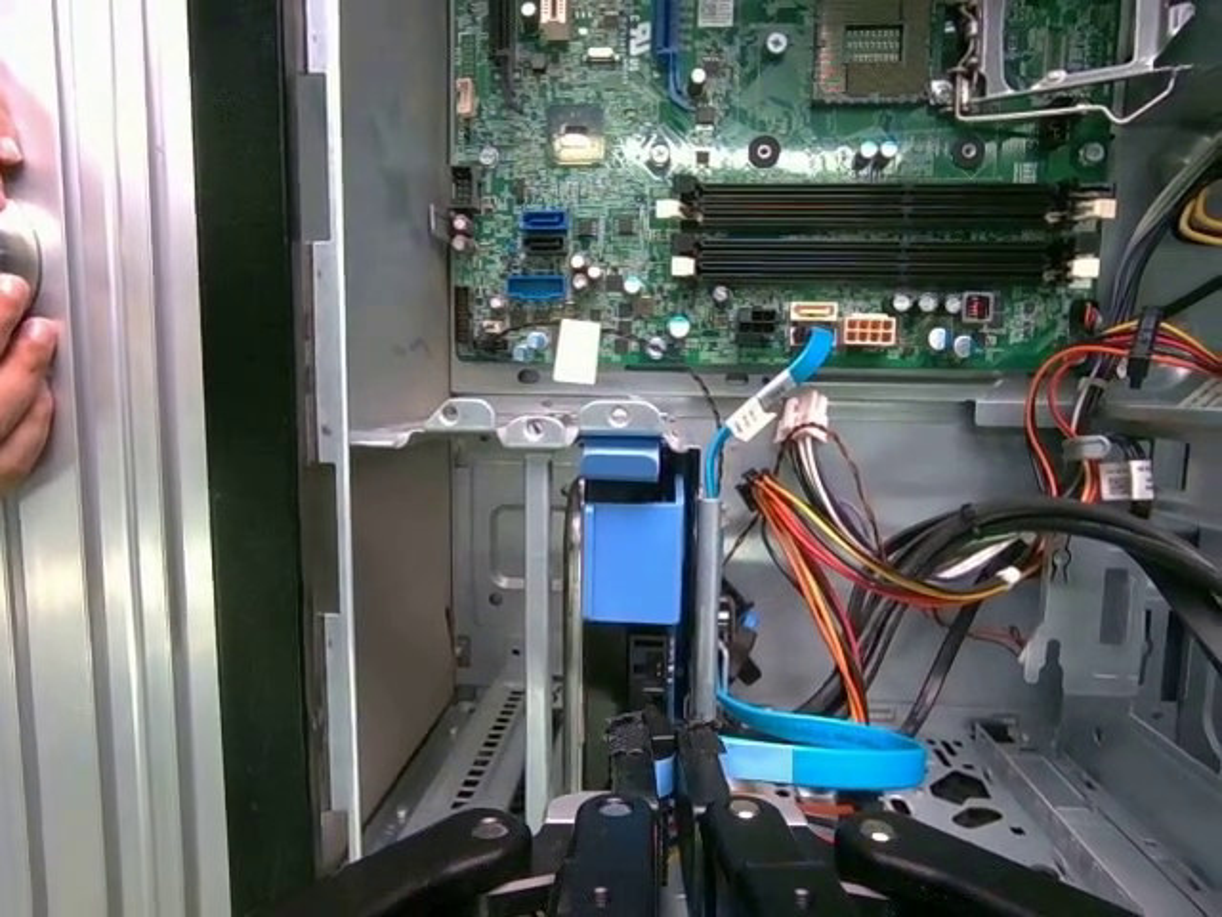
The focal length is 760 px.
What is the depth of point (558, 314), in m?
0.301
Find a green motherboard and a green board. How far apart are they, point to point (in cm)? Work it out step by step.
Green motherboard: pixel (621, 125), depth ≈ 29.2 cm
Green board: pixel (760, 94), depth ≈ 28.7 cm
Difference across the image ≈ 5.4 cm
Depth difference = 29.2 − 28.7 = 0.5 cm
Straight-line distance = √(difference across the image² + depth difference²) = √(5.4² + 0.5²) = 5.4 cm
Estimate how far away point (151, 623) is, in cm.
35.1
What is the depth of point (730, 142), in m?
0.289
